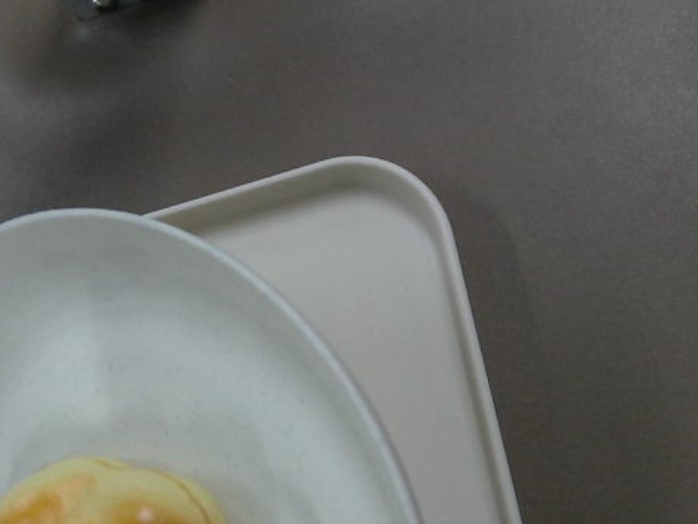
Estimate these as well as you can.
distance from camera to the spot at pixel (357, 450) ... 17 centimetres
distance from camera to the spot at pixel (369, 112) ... 23 centimetres
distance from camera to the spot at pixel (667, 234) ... 20 centimetres
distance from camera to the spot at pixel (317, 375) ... 18 centimetres
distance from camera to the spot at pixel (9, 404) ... 21 centimetres
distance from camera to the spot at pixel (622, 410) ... 19 centimetres
